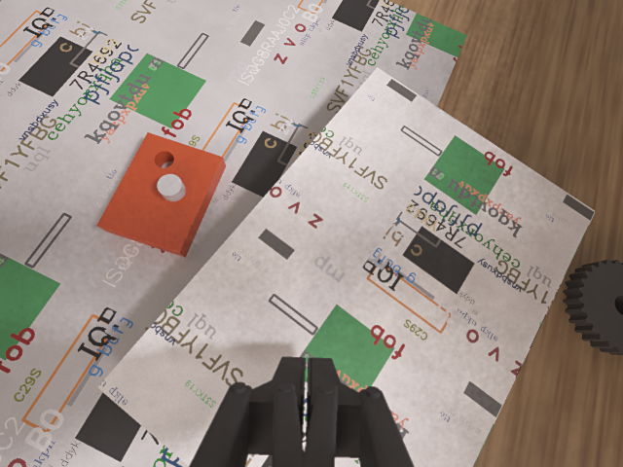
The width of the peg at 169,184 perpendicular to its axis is 0.5 inches.
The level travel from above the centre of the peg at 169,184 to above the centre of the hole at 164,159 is 0.9 inches.
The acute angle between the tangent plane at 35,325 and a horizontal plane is 0 deg.
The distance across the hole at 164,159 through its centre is 0.4 inches.
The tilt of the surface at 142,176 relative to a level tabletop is 0 deg.
